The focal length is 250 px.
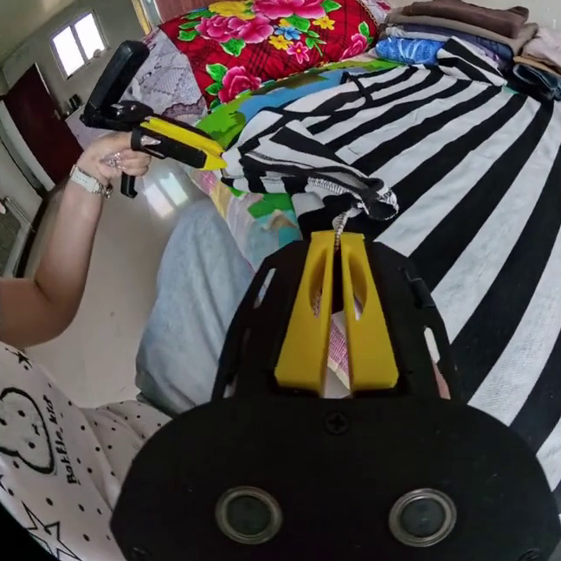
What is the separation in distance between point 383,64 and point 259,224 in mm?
758

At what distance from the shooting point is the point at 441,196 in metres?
0.219

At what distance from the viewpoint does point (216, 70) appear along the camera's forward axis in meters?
0.532

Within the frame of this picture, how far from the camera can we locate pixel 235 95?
0.599m

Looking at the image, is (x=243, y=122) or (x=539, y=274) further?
(x=243, y=122)

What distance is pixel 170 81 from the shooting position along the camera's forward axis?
0.526 metres

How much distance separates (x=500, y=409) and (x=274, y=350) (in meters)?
0.178

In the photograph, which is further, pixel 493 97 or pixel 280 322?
pixel 493 97

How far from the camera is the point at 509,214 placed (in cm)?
17.7

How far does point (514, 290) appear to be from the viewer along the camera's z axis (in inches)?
5.76

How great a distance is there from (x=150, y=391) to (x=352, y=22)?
1.277 meters

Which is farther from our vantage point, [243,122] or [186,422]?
[243,122]

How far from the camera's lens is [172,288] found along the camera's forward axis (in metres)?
0.456

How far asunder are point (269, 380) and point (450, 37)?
2.947 ft

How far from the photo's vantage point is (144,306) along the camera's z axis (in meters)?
1.295

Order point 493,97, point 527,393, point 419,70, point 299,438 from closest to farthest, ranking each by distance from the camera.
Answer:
point 299,438 < point 527,393 < point 493,97 < point 419,70

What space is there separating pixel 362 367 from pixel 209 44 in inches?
36.18

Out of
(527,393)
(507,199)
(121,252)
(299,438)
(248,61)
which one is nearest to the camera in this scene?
(299,438)

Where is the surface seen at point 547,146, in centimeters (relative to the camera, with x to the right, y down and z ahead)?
(43.3, -20.6, 19.3)

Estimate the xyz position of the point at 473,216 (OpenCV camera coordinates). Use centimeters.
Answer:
(19.8, -6.1, 19.3)

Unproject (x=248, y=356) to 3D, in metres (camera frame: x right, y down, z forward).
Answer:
(-0.010, 0.022, 0.073)

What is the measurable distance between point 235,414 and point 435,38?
946 mm

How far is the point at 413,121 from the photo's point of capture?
1.013ft
